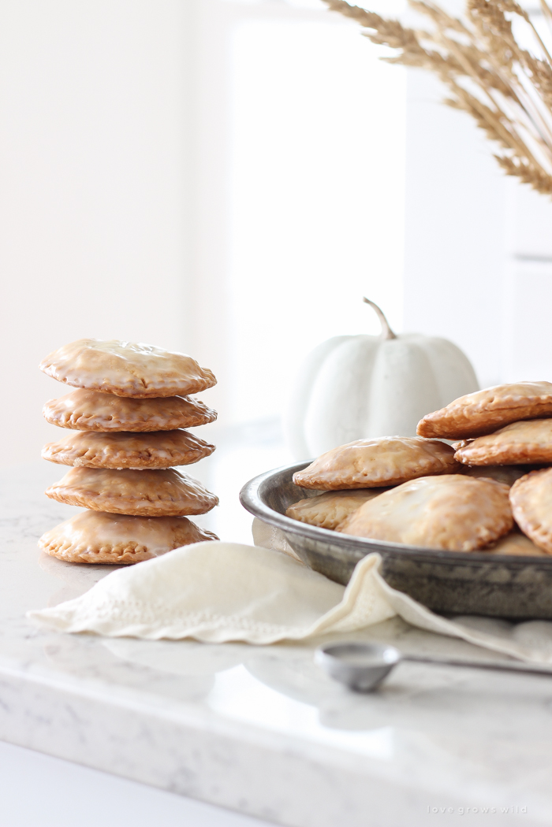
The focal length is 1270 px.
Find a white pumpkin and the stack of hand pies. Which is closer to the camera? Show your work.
White pumpkin: at (371, 387), depth ≈ 99.7 cm
Stack of hand pies: at (127, 451), depth ≈ 70.7 cm
Comparison: 70.7 < 99.7
Closer: stack of hand pies
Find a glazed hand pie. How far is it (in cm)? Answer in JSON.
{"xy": [119, 538], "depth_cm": 71.9}
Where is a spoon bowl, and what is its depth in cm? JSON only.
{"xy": [357, 663], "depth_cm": 56.5}
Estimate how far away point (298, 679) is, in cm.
58.8
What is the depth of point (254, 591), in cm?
64.5
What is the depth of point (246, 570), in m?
0.66
